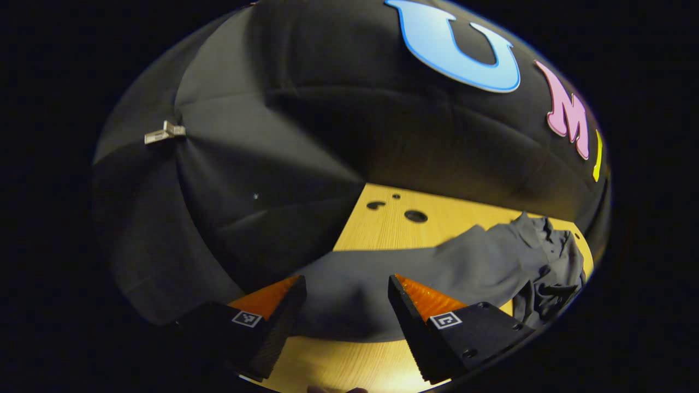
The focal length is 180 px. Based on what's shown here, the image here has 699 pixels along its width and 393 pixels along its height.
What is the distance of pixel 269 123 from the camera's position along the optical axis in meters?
0.322

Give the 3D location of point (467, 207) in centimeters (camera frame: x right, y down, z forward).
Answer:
(31.5, 1.9, 38.8)

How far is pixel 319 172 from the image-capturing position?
40.9 cm

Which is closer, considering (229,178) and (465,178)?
(229,178)

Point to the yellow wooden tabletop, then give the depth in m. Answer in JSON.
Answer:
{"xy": [394, 229], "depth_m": 0.306}

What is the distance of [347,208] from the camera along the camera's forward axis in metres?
0.457

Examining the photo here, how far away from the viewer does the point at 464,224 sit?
1.061ft

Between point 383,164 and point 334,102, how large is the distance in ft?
0.647

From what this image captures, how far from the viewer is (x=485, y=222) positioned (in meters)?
0.328

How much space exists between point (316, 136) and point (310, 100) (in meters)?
0.099

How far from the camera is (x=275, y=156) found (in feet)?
1.160

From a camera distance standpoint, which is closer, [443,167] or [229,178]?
[229,178]

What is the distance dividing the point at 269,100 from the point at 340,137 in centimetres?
19.6

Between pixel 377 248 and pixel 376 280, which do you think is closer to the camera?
pixel 376 280

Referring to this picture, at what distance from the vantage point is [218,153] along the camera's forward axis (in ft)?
0.928

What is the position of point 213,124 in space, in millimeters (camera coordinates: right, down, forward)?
(-287, -185, 252)

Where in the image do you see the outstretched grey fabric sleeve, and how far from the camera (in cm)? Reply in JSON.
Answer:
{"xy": [377, 273], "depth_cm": 21.6}

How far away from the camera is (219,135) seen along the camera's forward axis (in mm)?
270

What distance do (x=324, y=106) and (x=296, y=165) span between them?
163mm
